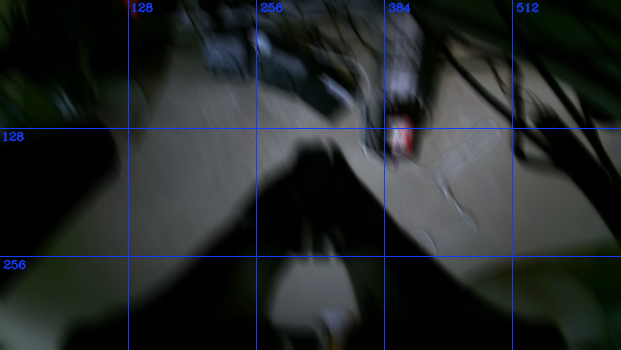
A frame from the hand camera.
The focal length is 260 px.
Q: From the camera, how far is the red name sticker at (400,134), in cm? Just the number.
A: 69.5
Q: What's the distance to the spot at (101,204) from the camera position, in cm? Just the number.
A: 94.1
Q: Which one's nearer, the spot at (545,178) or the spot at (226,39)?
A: spot at (226,39)
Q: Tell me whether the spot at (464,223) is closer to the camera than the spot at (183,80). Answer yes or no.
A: No
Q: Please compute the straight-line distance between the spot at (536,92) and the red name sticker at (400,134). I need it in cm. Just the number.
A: 42.2
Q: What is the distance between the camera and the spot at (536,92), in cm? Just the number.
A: 73.5
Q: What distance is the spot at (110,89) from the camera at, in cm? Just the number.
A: 68.4
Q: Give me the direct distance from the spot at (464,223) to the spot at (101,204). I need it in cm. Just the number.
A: 135.0
